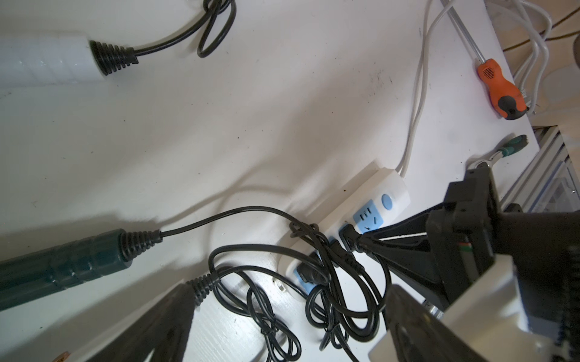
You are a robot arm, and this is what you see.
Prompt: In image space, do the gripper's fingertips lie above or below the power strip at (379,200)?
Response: In the photo, the gripper's fingertips are below the power strip at (379,200).

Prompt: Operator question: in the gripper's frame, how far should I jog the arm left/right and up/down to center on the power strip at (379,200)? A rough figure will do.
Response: The gripper should go 11 cm right and 4 cm down.

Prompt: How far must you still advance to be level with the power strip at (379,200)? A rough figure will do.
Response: Close to 15 cm.

